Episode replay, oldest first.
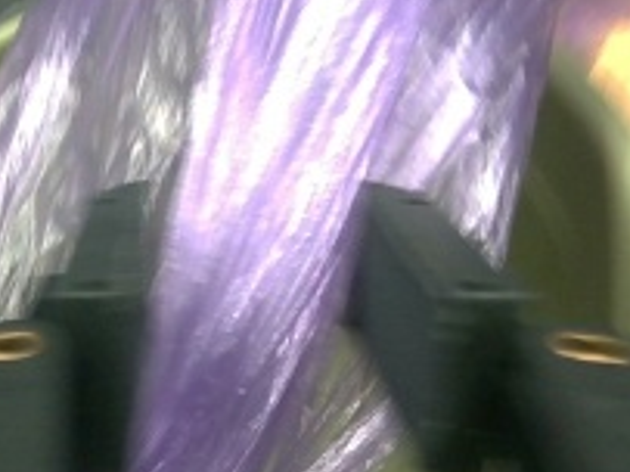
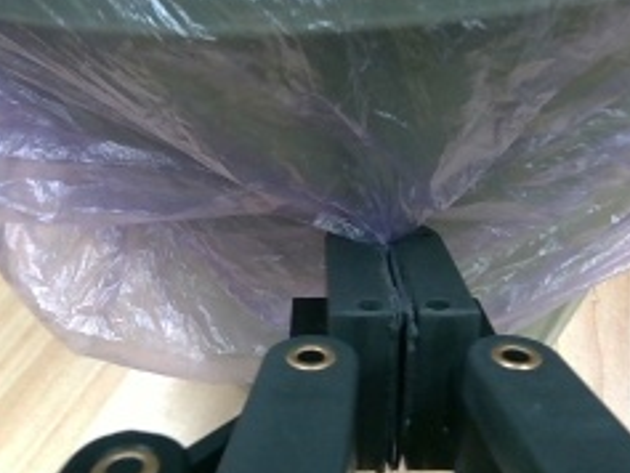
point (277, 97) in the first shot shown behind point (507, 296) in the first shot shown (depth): 4.1 centimeters.
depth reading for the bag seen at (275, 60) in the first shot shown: 12.6 centimeters.
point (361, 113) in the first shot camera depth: 12.0 centimeters.
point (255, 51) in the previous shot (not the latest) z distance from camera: 12.8 centimeters.
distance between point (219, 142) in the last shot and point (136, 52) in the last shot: 2.2 centimeters.
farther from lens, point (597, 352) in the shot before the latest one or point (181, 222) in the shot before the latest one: Point (181, 222) in the shot before the latest one.
